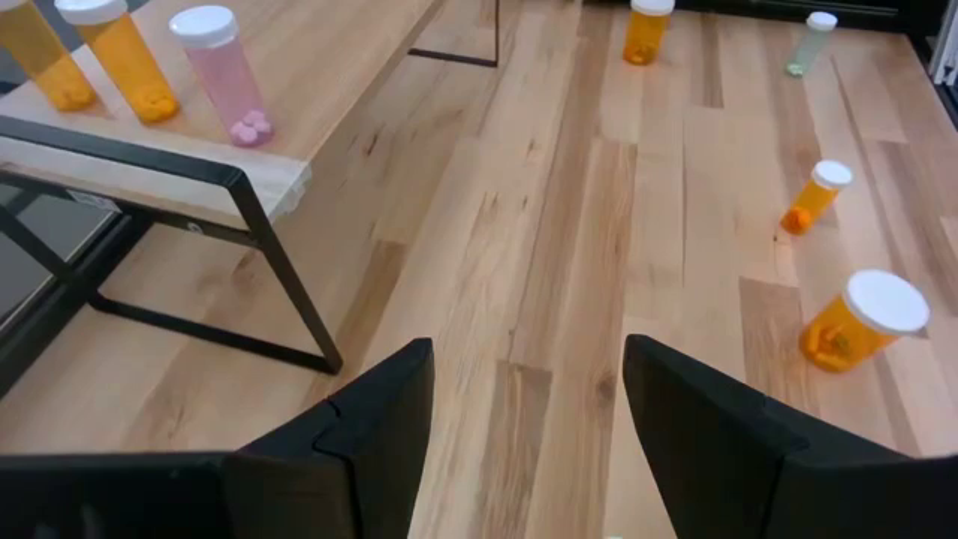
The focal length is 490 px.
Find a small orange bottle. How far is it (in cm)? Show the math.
Pixel: (833, 177)
Endpoints: (784, 228), (842, 164)
Size in the image = sqrt((842 - 784)**2 + (228 - 164)**2) = 86 px
True size ~ 6.6 cm
Distance from the camera = focal length * true size / size in the image = 490 * 6.6 / 86 = 37.6 cm
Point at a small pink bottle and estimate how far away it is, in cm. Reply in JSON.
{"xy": [204, 27], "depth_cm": 20.7}
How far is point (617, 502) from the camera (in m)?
0.289
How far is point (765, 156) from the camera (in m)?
0.474
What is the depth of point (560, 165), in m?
0.465
